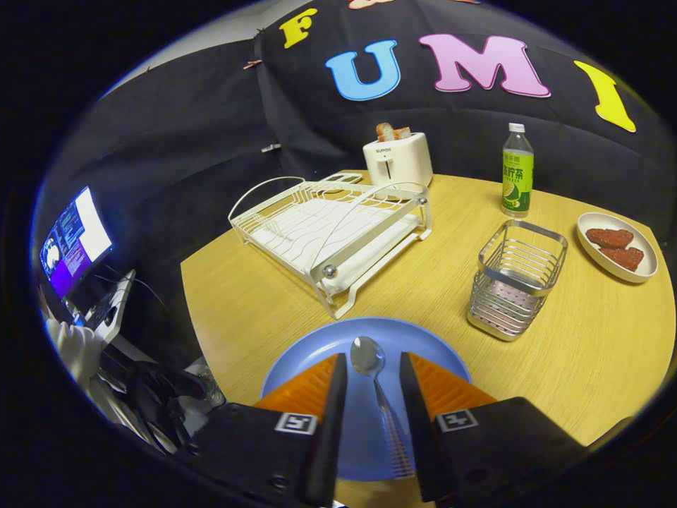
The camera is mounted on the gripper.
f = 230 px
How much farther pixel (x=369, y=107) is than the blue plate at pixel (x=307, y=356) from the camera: 444mm.
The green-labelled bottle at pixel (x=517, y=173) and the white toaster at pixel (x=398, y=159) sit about 241mm from each other.
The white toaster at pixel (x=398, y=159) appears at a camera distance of 429mm.
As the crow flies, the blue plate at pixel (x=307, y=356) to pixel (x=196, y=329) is 273mm.
